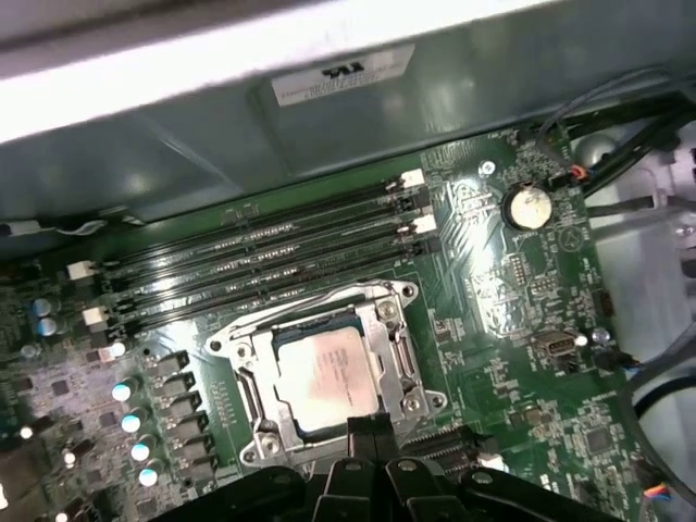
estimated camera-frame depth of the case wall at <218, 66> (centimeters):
5
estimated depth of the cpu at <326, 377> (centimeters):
20
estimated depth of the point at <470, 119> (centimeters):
17
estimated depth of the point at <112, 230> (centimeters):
19
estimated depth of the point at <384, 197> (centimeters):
20
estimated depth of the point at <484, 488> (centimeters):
10
